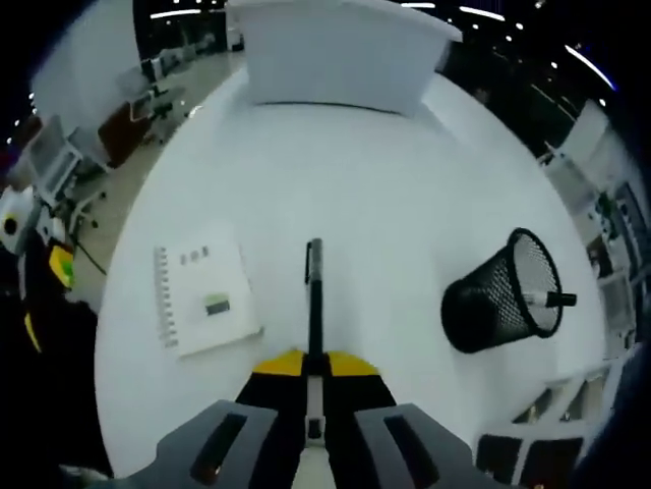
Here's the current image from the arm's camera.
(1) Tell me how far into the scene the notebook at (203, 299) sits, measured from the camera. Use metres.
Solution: About 0.155 m.
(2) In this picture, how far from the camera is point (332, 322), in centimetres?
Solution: About 16.9 cm.
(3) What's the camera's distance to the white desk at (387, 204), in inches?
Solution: About 9.3 in.
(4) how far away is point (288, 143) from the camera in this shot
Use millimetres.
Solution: About 282 mm.
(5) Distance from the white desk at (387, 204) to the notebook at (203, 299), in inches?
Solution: About 8.3 in.
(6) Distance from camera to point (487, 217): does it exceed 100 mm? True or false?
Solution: True.
